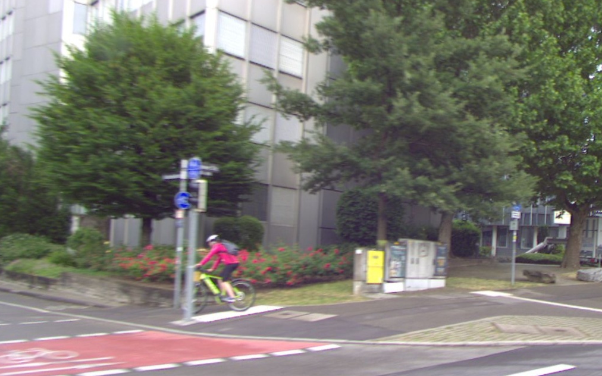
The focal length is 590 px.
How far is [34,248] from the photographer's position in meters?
28.4

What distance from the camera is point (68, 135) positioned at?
64.5 feet

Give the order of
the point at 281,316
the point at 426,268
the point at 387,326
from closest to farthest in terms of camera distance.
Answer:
1. the point at 387,326
2. the point at 281,316
3. the point at 426,268

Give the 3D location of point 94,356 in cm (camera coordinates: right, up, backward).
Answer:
(-296, -234, -873)

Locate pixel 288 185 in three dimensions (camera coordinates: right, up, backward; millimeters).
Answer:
(-514, 97, -27415)

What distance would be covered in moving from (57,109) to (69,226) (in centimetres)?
1321

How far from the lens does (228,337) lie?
10.6 meters

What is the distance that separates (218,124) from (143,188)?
298cm

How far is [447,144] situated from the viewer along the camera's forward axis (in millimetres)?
15876

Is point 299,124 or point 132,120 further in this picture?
point 299,124

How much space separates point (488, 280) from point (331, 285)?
20.2ft

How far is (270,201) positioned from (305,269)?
8.71 m

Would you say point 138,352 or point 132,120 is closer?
point 138,352

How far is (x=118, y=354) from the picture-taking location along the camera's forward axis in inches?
350

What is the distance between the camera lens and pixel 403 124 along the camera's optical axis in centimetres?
1541

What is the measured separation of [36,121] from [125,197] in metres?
3.32

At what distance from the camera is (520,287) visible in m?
17.4

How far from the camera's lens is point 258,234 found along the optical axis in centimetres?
2362

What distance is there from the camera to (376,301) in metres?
14.0

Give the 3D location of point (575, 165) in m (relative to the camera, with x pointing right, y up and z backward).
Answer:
(12.30, 1.01, -25.50)

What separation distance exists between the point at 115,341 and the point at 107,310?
5.57 metres

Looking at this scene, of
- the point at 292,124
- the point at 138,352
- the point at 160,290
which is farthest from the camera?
the point at 292,124

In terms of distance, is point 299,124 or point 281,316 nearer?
point 281,316
